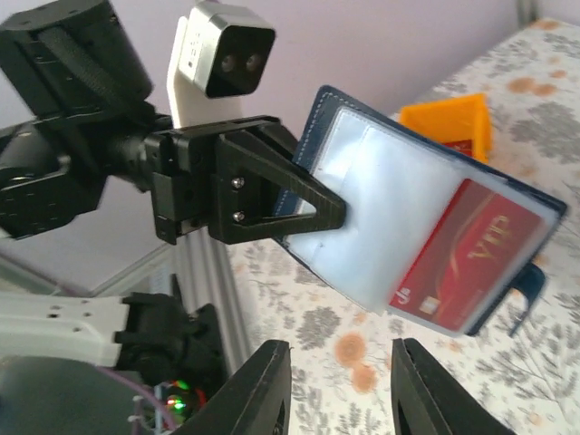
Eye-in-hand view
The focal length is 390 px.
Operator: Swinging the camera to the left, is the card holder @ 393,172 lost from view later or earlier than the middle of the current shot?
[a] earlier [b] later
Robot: [a] earlier
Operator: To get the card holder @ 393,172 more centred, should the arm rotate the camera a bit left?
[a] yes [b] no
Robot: [b] no
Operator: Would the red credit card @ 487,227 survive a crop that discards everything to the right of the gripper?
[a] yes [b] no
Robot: [b] no
